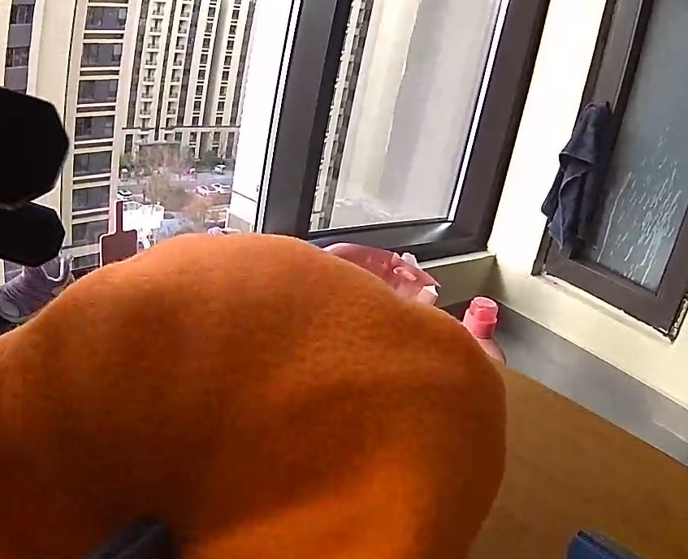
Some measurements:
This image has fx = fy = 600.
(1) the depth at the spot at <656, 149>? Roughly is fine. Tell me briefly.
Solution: Close to 152 centimetres.
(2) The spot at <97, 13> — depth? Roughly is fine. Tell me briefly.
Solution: The depth is 94 centimetres.
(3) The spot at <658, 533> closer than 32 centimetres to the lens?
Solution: Yes
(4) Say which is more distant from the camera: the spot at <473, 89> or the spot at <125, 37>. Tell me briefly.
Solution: The farther one is the spot at <473, 89>.
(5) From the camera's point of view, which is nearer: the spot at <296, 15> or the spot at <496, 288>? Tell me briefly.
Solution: The spot at <296, 15> is nearer the lens.
